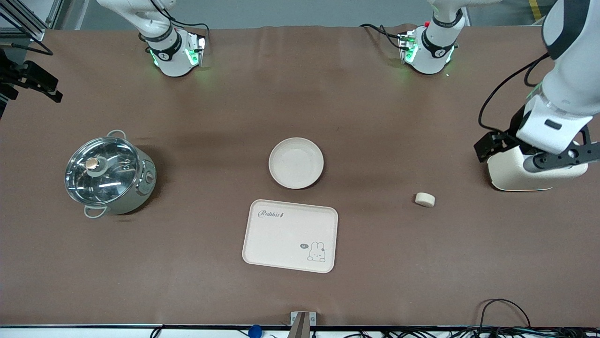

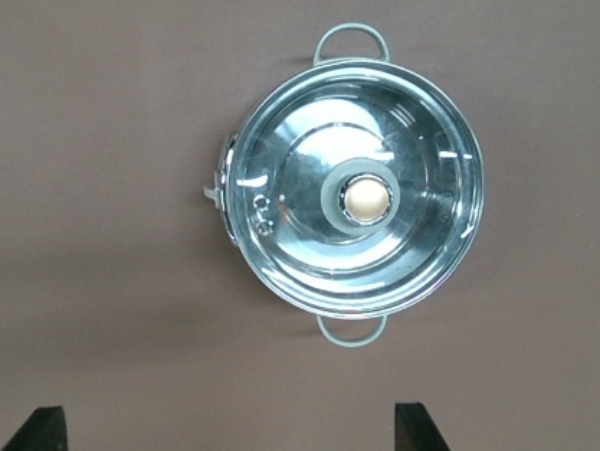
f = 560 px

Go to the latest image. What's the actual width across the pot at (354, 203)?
Around 24.3 cm across.

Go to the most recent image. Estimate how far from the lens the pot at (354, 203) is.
The pot at (354, 203) sits about 47.2 cm away.

